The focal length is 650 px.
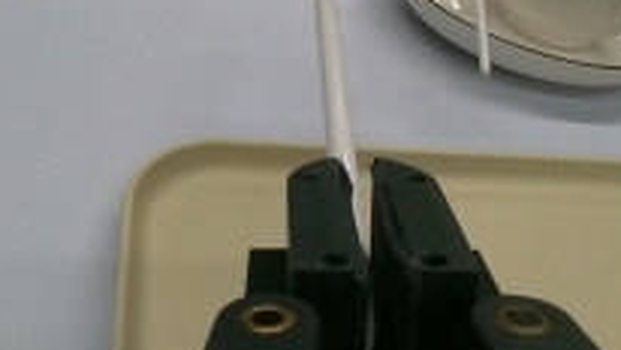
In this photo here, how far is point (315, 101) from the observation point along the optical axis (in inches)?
11.97

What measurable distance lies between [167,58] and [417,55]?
13.6 cm

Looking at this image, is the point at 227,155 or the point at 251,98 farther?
the point at 251,98

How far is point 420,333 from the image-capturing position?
77 millimetres

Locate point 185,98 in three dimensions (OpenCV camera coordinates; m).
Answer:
(-0.055, -0.034, 0.286)

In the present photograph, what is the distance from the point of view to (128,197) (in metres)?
0.212

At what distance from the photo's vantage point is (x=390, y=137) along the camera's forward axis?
295mm

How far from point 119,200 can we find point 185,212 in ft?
0.082

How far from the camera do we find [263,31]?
34.3cm

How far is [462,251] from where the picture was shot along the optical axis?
0.264 ft

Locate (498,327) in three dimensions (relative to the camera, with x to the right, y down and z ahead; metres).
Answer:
(0.020, 0.016, 0.070)

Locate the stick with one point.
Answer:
(336,73)

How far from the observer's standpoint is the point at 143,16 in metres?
0.331

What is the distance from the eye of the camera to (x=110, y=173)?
0.241 metres

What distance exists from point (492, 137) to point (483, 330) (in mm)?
254

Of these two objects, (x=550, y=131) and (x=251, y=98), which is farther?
(x=550, y=131)

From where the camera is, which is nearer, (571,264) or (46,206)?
(46,206)

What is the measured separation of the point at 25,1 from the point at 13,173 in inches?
5.09
